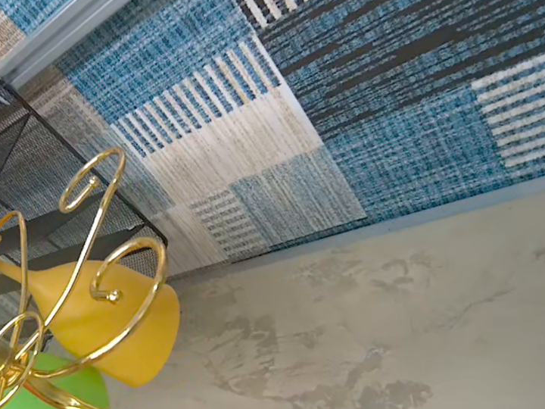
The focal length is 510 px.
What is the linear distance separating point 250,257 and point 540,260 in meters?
0.342

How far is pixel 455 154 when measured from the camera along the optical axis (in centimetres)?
60.9

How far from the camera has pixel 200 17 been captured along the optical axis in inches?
20.72

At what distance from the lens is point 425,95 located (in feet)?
1.865

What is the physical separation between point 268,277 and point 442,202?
8.17 inches

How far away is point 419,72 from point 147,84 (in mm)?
273

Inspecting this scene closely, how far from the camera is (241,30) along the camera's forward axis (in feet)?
1.754

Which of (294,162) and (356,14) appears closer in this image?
(356,14)

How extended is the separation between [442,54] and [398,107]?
60mm

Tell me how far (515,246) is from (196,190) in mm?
346

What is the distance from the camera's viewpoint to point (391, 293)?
573mm

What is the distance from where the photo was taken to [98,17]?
0.451 m

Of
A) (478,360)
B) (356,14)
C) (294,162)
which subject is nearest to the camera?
(478,360)

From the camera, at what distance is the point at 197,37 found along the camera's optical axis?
1.779 ft

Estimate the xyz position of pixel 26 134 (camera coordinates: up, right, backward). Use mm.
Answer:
(92, -331, -642)

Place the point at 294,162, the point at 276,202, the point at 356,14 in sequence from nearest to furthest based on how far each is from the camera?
1. the point at 356,14
2. the point at 294,162
3. the point at 276,202

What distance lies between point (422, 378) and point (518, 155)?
9.35 inches

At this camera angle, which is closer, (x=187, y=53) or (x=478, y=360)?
(x=478, y=360)

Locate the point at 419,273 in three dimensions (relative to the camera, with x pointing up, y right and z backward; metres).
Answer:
(-0.068, 0.136, -0.572)

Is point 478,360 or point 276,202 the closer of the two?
point 478,360

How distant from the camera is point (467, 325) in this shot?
1.680 feet

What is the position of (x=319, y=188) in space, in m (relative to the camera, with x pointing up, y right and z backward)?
(0.015, 0.048, -0.657)

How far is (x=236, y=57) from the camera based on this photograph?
21.86 inches
